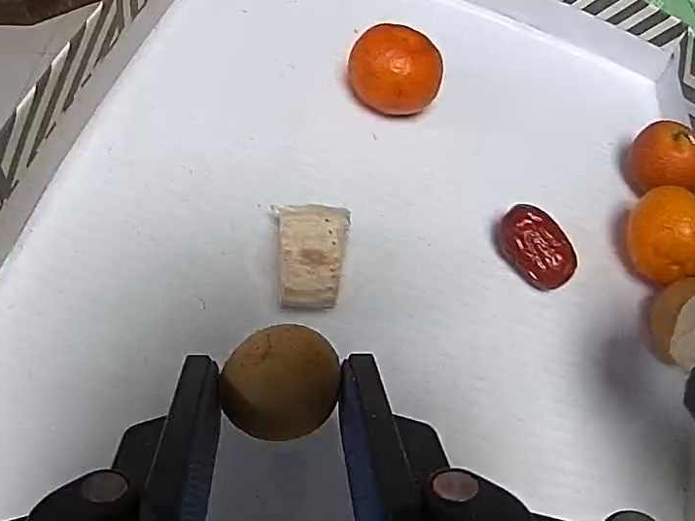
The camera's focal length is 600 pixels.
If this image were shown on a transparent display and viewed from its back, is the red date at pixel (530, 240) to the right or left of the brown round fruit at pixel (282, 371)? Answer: Left
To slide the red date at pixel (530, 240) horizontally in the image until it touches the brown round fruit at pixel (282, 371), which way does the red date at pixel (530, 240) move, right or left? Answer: Left
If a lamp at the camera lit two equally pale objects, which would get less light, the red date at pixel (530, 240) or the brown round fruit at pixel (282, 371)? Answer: The red date
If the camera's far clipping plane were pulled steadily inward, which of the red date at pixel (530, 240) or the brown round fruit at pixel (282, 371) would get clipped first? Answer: The red date
